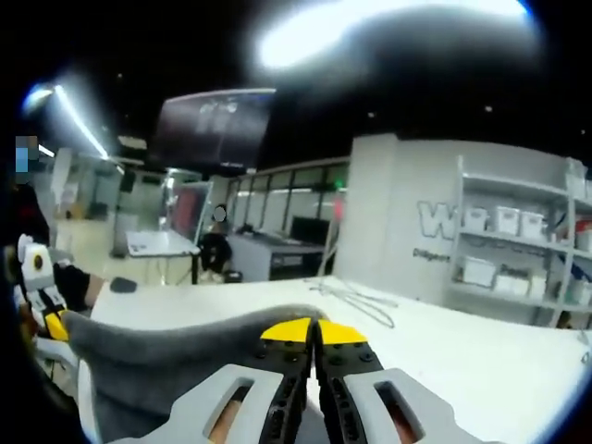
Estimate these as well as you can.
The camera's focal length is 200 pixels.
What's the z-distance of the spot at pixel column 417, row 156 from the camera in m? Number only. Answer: 2.35
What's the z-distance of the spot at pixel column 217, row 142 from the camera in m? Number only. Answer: 0.62
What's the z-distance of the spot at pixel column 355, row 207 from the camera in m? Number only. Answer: 2.75
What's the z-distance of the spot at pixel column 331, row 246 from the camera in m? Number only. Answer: 2.85
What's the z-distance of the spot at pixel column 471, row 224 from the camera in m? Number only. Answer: 1.50
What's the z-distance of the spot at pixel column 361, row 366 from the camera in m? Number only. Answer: 0.06
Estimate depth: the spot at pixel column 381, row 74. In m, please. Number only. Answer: 1.52
